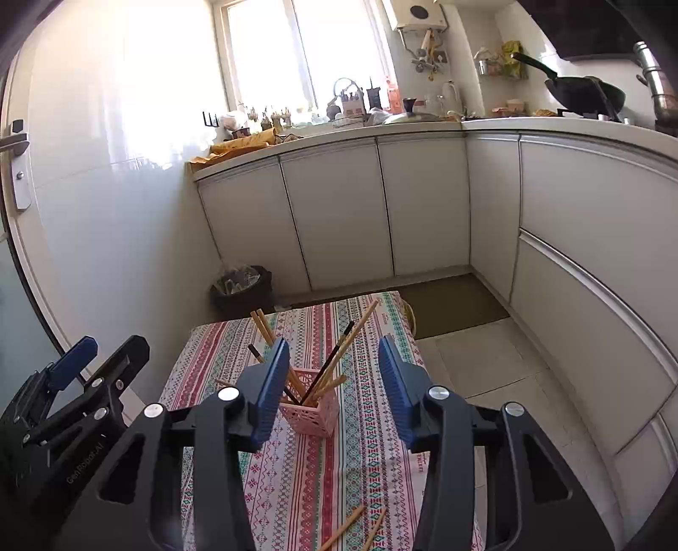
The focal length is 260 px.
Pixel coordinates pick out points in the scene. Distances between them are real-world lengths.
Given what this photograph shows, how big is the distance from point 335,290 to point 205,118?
1152 millimetres

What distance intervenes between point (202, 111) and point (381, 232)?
1129 mm

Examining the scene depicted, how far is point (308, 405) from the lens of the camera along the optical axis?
1.202ft

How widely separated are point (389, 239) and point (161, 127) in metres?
1.082

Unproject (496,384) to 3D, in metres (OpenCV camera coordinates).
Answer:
(0.521, 0.334, 0.671)

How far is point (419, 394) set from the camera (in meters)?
0.077

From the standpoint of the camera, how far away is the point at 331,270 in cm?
120.0

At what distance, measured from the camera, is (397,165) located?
38.24 inches

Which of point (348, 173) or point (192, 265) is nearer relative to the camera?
point (192, 265)

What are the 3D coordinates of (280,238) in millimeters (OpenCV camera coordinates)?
(-237, -182, 1120)

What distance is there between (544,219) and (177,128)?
1.390 m

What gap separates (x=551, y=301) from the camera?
0.585 meters

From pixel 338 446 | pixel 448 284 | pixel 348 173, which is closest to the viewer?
pixel 338 446

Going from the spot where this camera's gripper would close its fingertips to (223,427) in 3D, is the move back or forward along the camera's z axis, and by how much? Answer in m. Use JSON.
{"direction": "back", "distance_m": 0.073}

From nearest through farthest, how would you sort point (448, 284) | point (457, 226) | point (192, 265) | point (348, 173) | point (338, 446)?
point (338, 446) < point (192, 265) < point (348, 173) < point (457, 226) < point (448, 284)

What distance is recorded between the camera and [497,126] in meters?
0.627

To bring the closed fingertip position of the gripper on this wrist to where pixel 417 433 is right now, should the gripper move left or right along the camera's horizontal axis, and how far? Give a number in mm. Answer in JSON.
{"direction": "right", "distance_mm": 23}

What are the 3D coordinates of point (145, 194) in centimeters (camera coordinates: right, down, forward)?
(-61.9, -28.0, 65.5)

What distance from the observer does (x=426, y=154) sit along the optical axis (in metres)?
0.944

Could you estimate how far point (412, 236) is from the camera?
1.125 m

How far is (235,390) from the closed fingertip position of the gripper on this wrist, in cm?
6.6

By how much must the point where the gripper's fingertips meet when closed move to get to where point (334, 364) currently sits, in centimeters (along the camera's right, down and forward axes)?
(-0.1, 8.6, 23.8)

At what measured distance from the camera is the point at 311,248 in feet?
3.762

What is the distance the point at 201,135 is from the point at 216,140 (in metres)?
0.179

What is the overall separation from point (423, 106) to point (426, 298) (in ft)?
3.621

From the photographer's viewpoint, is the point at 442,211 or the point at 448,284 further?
the point at 448,284
